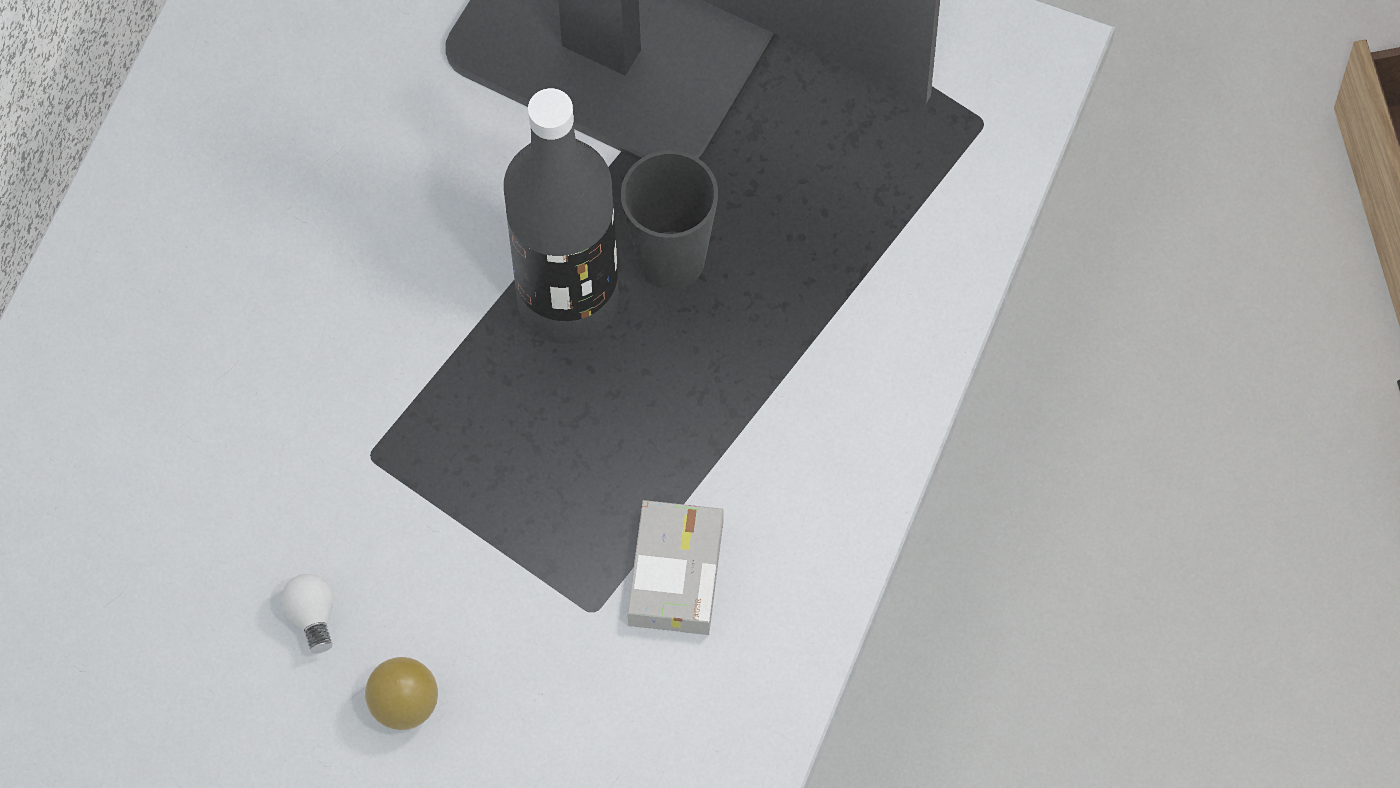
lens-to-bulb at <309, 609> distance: 276 centimeters
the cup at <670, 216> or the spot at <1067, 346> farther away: The spot at <1067, 346>
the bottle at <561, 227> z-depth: 270 centimeters
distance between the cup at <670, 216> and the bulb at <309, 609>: 40 centimeters
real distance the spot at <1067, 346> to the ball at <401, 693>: 109 centimeters
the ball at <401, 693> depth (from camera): 271 centimeters
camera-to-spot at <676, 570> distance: 277 centimeters
